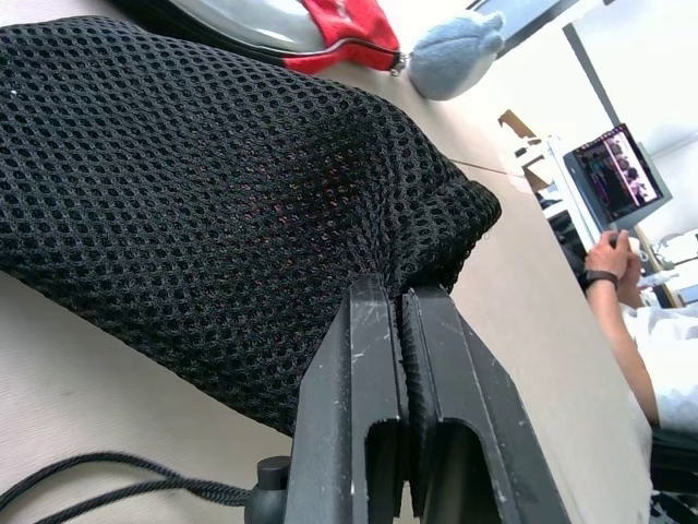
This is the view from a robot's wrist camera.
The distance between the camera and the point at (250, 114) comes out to 117 mm.
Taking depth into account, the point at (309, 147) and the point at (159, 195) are 39 mm apart.
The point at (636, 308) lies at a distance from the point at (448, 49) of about 722 mm.
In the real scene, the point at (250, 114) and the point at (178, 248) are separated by 44 mm, point to point.
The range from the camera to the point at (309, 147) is 112 mm.
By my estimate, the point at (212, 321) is 94 mm from the camera.
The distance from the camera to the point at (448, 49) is 367 mm.
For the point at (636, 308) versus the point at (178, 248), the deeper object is the point at (636, 308).
